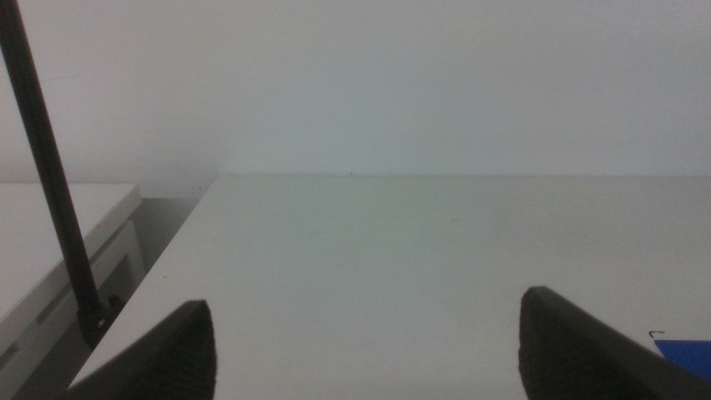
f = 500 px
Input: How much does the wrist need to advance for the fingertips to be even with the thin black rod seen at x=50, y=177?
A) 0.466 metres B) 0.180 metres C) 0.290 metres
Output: C
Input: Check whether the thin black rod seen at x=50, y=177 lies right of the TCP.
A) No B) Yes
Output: A
